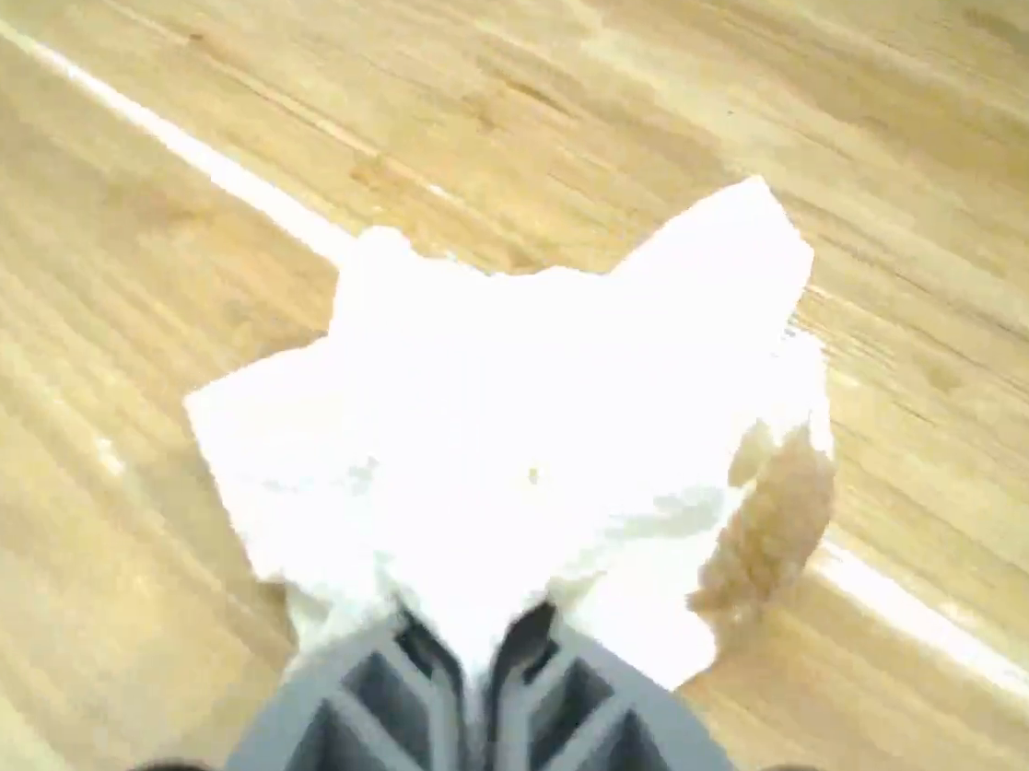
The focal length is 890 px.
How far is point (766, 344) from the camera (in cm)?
12.3
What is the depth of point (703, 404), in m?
0.12
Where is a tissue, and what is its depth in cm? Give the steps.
Pixel: (609, 448)
Endpoints: (221, 497), (826, 418)
Span in the image = √((826 − 221)² + (497 − 418)²) = 610 px
Actual span ≈ 8.6 cm
Distance = focal length × actual span / span in the image = 890 × 8.6 / 610 = 12.5 cm
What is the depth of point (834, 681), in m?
0.12
